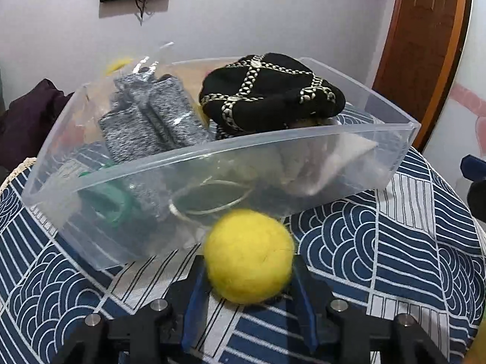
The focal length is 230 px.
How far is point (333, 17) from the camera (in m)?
1.28
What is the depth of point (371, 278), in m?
0.13
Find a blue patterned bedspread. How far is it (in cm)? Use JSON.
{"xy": [404, 246], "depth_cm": 15.0}
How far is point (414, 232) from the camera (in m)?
0.16
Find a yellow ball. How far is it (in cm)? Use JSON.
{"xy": [248, 248], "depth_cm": 10.2}
